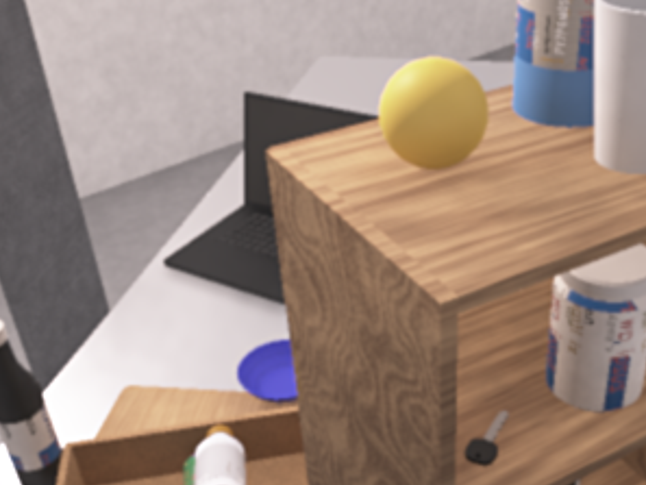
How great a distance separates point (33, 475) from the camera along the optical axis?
100.5cm

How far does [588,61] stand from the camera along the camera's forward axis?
53.2cm

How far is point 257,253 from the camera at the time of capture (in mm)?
1449

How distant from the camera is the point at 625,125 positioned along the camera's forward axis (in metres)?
0.476

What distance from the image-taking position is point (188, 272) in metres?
1.427

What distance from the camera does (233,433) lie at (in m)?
1.003

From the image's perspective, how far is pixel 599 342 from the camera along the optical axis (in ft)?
1.717

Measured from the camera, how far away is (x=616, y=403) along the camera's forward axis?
21.60 inches

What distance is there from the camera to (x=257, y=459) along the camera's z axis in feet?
3.378
